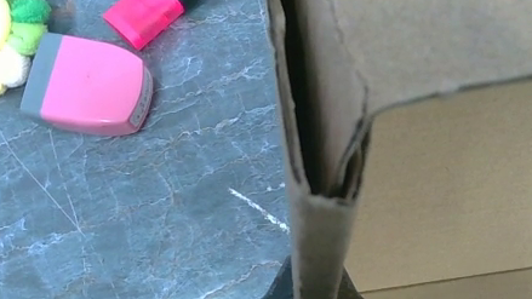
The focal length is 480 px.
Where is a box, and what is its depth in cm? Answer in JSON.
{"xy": [490, 72], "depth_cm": 5.4}
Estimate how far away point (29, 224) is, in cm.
23.0
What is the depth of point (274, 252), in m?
0.23
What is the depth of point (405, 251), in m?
0.20
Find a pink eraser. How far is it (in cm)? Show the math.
Pixel: (89, 86)
Endpoints: (78, 131), (101, 42)
Size in pixels = sqrt((101 - 78)**2 + (131 - 42)**2) = 92 px
Real size ~ 4.4 cm
Depth = focal length * real size / size in pixels = 480 * 4.4 / 92 = 23.0 cm
